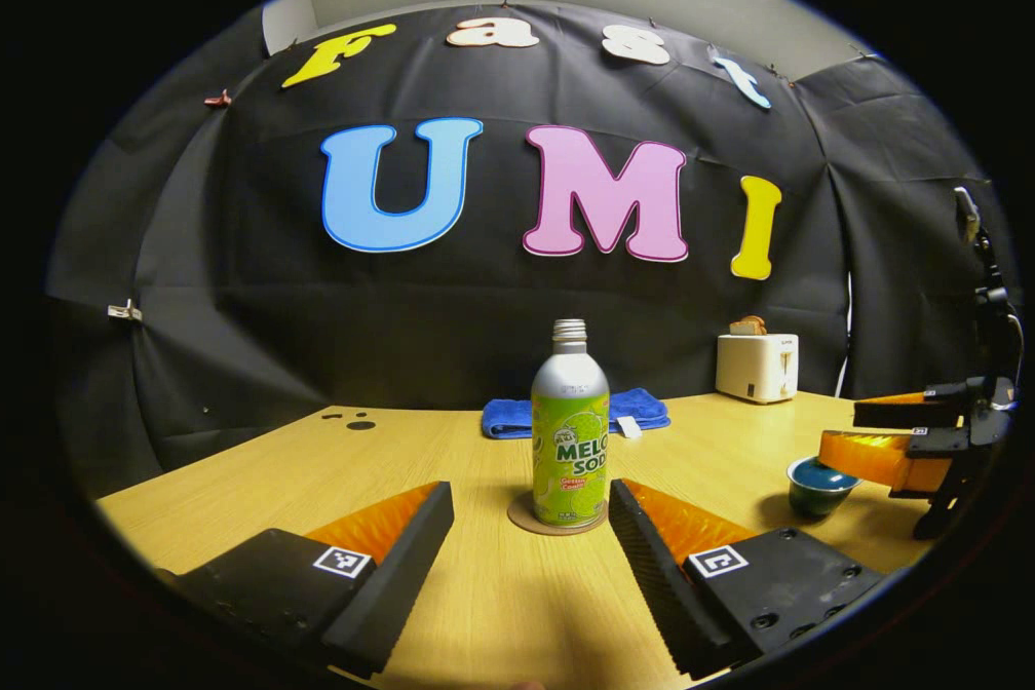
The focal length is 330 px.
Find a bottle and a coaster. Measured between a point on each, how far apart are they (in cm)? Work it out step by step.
Bottle: at (570, 431), depth ≈ 21.6 cm
Coaster: at (524, 516), depth ≈ 24.3 cm
Gap in the image plane ≈ 10.8 cm
Depth gap = 24.3 − 21.6 = 2.7 cm
Straight-line distance = √(gap in the image plane² + depth gap²) = √(10.8² + 2.7²) = 11.1 cm
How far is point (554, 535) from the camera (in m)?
0.21
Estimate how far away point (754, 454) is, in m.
0.33
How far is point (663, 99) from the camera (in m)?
0.53
